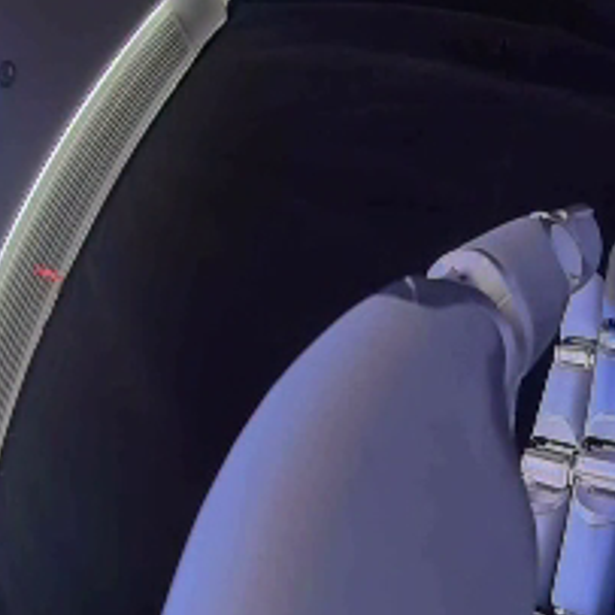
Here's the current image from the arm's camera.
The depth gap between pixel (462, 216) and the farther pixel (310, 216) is 0.148 m.
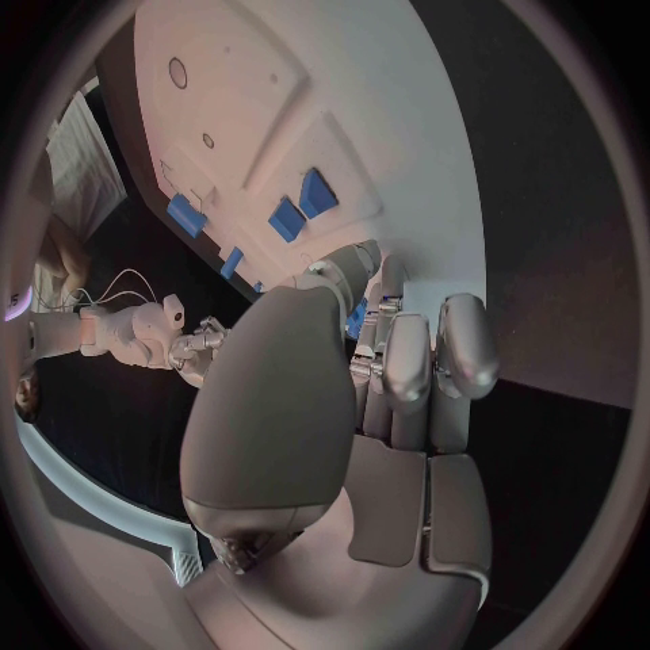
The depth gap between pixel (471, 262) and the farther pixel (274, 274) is 0.168 m.
